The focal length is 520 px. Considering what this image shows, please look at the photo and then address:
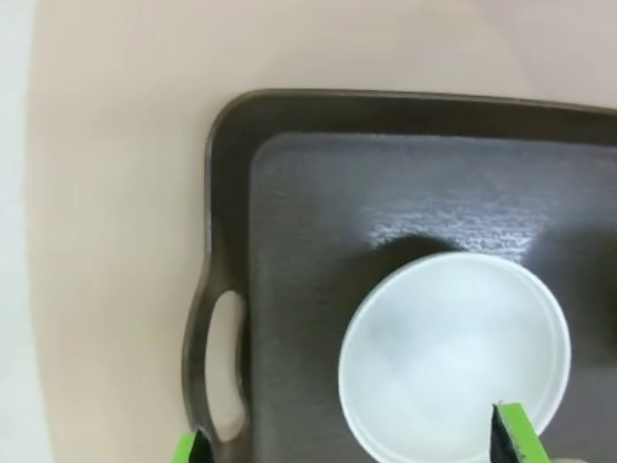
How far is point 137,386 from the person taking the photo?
271 mm

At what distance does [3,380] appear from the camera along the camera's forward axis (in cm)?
26.1

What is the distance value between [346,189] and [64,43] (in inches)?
6.80

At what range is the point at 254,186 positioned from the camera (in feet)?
0.87

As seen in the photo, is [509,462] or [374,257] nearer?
[509,462]

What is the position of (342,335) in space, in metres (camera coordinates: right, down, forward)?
(0.018, 0.057, 0.280)

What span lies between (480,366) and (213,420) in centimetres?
15.3

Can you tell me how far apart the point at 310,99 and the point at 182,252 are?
0.340 feet

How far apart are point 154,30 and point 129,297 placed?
14.3cm

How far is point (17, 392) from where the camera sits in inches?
10.35

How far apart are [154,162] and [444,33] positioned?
0.571ft

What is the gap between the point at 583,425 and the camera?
0.31m

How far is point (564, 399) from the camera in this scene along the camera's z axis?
0.996 ft

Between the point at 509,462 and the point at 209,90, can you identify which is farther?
the point at 209,90

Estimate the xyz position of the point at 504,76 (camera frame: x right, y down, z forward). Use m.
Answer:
(0.114, -0.091, 0.279)

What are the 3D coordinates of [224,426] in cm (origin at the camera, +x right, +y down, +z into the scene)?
(-4.8, 11.1, 27.8)

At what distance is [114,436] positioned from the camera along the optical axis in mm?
272

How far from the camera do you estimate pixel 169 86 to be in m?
0.26

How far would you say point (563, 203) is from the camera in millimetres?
288

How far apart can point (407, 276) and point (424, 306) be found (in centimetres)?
2.0
